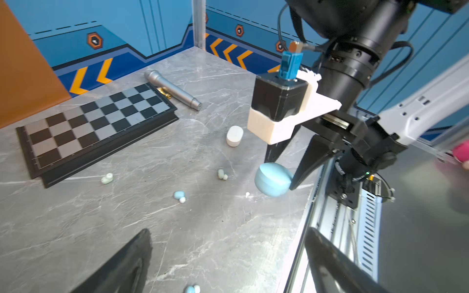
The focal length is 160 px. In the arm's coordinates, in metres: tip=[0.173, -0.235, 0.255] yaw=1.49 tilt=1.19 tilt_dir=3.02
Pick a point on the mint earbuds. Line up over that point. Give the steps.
Mint earbuds: pixel (221, 174)
Spot straight below the gripper: (210, 278)
Gap right in the image ~ 0.014 m
Gap up in the image ~ 0.180 m
Image right, in the arm's axes = (cos(yaw), sin(yaw)) = (cos(1.49), sin(1.49)) = (0.081, 0.997)
Image up, in the arm's axes = (-sin(yaw), cos(yaw)) = (-0.997, 0.081)
Move = gap right * image right + gap up * image up = 0.014 * (0.081, 0.997) + 0.180 * (-0.997, 0.081) = (-0.178, 0.029) m
New position = tip + move = (0.173, -0.235) + (-0.178, 0.029) = (-0.005, -0.206) m
Distance to move = sqrt((-0.178)**2 + 0.029**2) = 0.180 m
Already lined up (within 0.02 m)? 0.180 >= 0.02, so no
